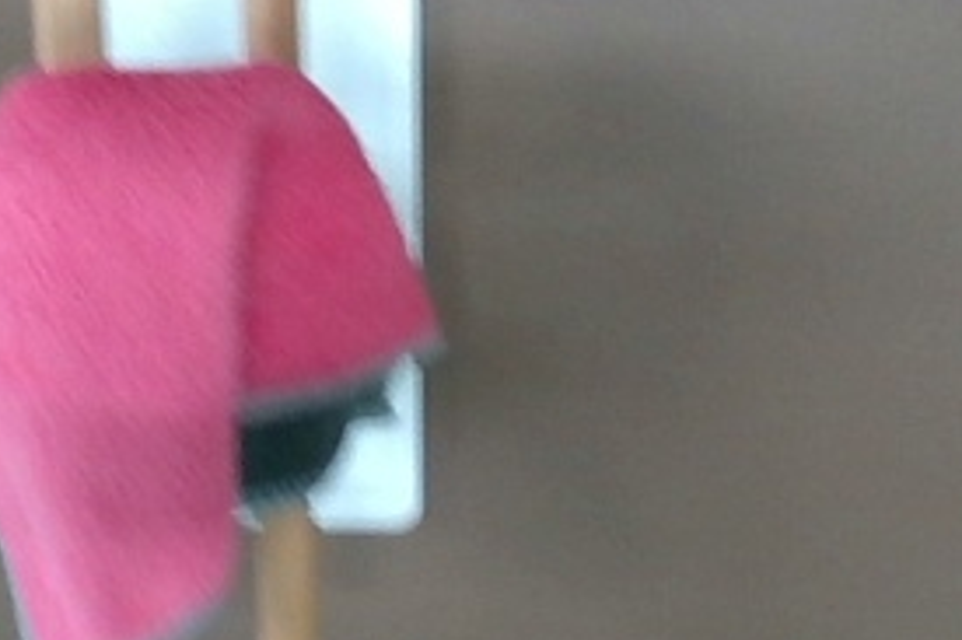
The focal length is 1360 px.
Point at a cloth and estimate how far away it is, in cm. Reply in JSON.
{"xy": [138, 264], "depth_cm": 28.2}
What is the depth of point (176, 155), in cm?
27.6
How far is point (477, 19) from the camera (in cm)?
41.3
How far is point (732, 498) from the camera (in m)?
0.451
